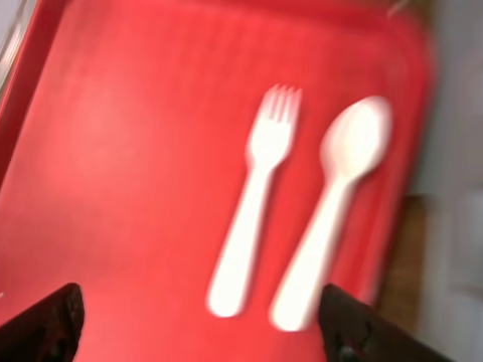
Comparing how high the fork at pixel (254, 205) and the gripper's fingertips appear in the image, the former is higher.
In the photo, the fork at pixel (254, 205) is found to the right of the gripper.
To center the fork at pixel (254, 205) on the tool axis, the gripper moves 0.036 m to the right and 0.038 m down.
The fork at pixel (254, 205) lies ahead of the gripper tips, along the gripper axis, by 0.126 m.
